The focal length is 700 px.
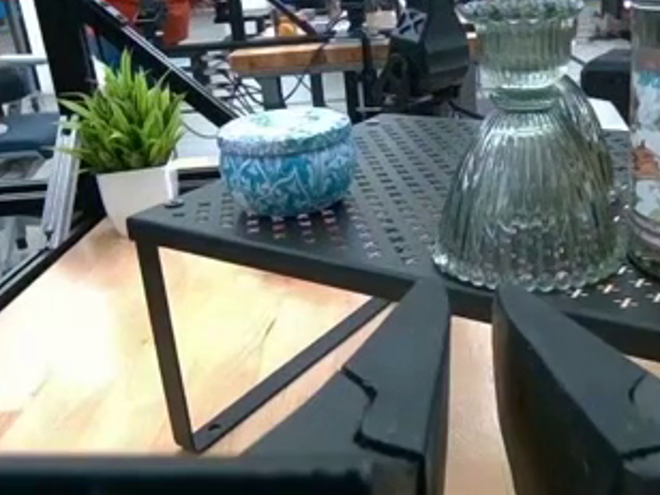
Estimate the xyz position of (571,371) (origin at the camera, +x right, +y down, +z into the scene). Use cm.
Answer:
(2.6, 1.3, 7.3)

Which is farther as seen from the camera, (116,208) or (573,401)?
(116,208)

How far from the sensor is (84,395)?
45.9 cm

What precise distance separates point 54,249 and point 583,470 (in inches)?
27.22

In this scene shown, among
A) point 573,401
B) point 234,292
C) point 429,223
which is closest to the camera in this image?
point 573,401

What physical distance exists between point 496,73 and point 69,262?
0.53 m

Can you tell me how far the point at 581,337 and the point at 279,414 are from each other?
345 mm

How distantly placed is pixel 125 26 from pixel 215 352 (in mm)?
413

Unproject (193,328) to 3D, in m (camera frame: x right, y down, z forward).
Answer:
(-0.096, 0.058, 0.520)

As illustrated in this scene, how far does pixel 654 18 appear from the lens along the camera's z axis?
0.619ft

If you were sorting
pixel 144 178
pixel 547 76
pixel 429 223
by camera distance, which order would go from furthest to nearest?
pixel 144 178, pixel 429 223, pixel 547 76

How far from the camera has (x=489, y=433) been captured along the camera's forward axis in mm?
384

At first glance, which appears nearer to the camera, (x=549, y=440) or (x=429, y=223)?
(x=549, y=440)

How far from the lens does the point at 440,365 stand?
3.18 inches

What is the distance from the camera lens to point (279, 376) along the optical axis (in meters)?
0.45

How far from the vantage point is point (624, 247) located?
9.37 inches

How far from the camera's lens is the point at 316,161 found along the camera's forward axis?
30.2 centimetres

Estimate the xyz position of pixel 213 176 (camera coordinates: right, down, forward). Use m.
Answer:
(-0.118, -0.074, 0.733)

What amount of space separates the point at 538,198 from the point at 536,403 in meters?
0.16

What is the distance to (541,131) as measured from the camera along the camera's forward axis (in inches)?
9.08

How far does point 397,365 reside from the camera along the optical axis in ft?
0.25

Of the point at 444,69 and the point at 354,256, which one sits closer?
the point at 354,256

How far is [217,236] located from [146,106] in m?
0.41
